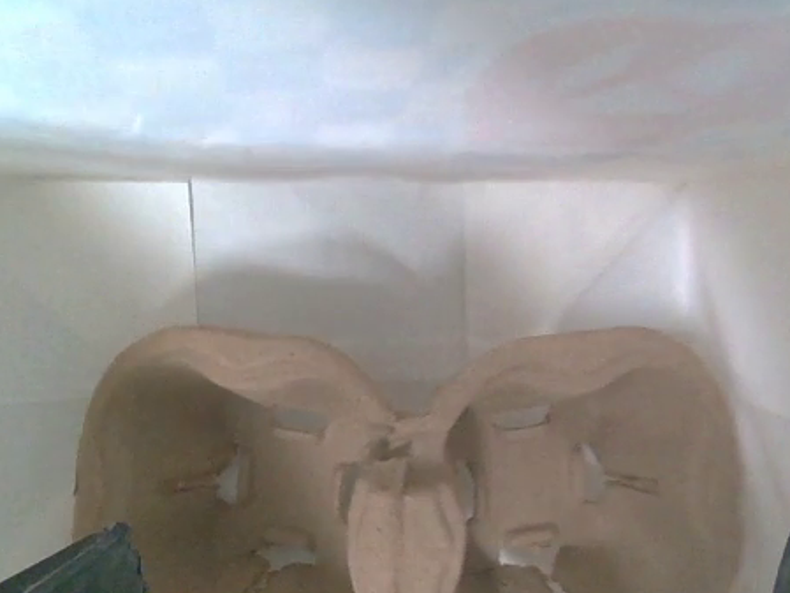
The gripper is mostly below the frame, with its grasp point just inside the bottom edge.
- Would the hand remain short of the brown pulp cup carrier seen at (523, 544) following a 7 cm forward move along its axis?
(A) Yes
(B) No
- (A) Yes
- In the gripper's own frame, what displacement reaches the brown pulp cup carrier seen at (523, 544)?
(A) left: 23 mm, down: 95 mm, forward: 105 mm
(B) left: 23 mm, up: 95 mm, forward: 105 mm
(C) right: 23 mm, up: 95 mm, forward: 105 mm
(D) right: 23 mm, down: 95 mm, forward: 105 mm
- (D) right: 23 mm, down: 95 mm, forward: 105 mm
